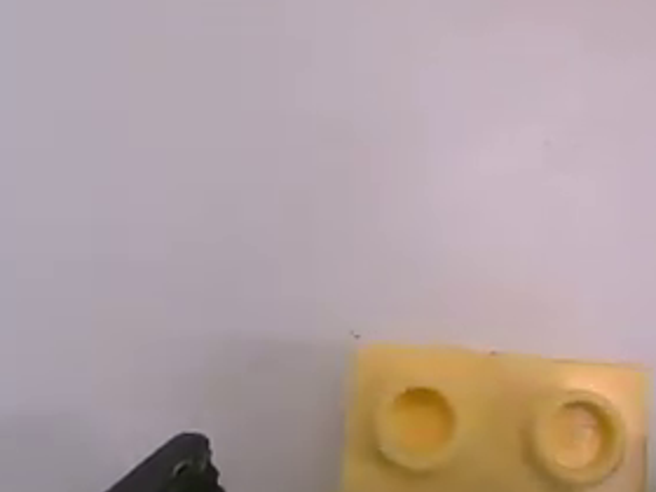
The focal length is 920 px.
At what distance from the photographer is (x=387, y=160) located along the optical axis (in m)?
0.12

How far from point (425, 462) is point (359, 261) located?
33 millimetres

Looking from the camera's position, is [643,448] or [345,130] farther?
[345,130]

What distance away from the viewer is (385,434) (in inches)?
3.80

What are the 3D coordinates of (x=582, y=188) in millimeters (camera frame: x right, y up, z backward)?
(34, 8, -119)

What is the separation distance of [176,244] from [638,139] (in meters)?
0.06

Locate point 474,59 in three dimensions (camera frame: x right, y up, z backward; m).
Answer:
(0.020, 0.026, -0.124)

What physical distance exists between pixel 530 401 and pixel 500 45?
5.2 centimetres

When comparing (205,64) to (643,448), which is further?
(205,64)

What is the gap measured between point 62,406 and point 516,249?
0.200ft

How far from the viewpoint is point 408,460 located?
9.6cm

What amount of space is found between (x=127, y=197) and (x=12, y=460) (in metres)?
0.04

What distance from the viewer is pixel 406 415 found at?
98 millimetres

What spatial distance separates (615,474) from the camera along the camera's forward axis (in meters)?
0.10

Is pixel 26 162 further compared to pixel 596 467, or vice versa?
pixel 26 162

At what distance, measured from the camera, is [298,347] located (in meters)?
0.12

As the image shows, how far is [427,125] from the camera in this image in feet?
0.40

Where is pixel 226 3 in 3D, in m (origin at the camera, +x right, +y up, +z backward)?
(-0.014, 0.034, -0.129)

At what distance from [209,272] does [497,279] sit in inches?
1.47

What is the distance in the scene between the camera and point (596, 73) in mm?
122

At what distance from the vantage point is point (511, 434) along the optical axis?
97mm
